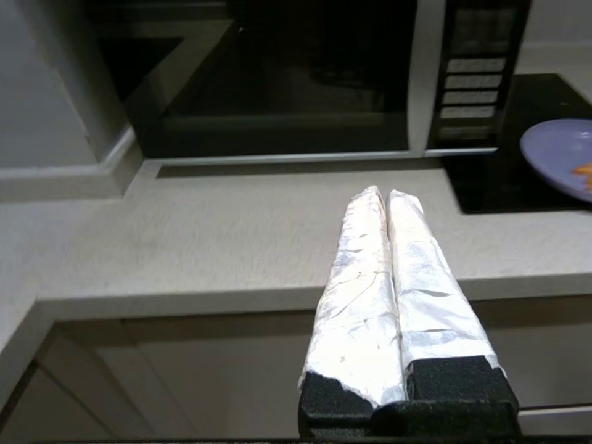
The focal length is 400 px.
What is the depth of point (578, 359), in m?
0.527
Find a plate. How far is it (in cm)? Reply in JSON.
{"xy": [559, 145], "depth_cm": 58.1}
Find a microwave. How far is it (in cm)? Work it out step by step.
Position in the image: (258, 81)
Endpoints: (113, 82), (510, 82)
Span in the image = 510 - 113 = 397 px
True span ≈ 48.2 cm
Distance from the camera = focal length * true span / span in the image = 400 * 48.2 / 397 = 48.6 cm
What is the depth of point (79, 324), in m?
0.482
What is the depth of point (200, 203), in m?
0.539
